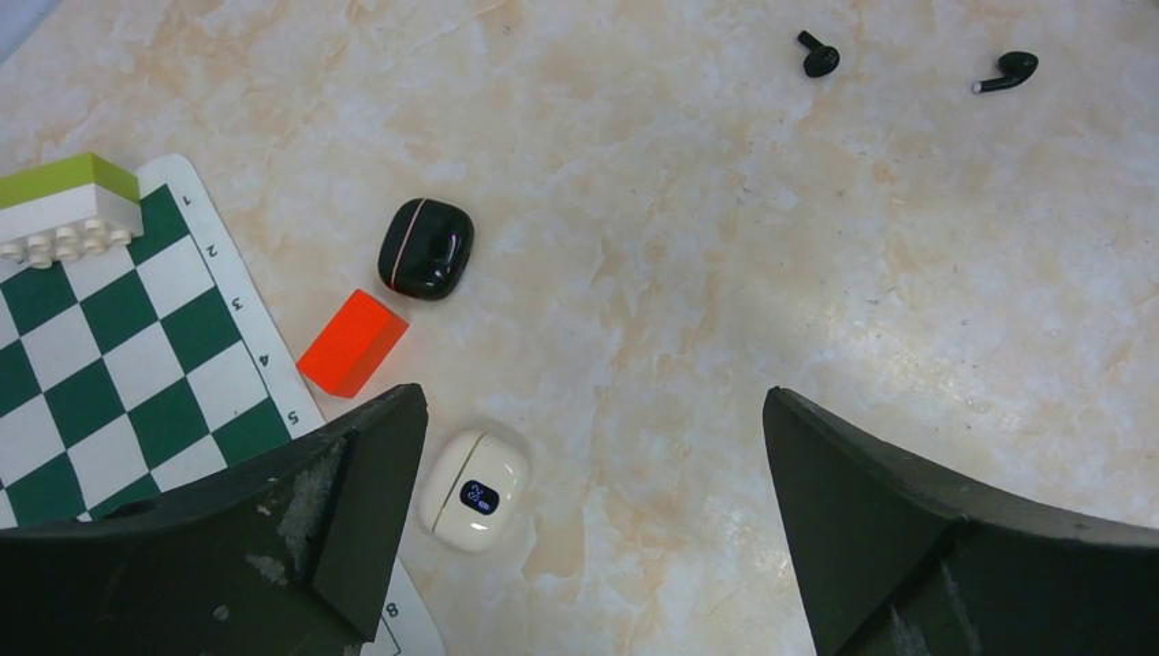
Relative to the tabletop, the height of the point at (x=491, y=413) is 0.0 centimeters.
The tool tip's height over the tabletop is 15.5 centimeters.
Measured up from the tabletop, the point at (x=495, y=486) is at 2.2 centimeters.
